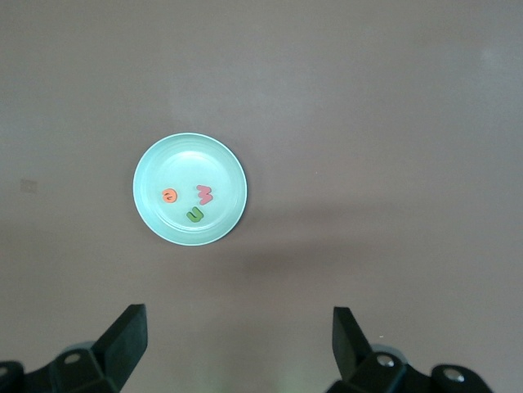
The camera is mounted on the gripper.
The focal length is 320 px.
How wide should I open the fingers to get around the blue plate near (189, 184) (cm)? I'd say 19.7 cm.
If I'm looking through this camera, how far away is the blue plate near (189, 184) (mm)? Roughly 569 mm.
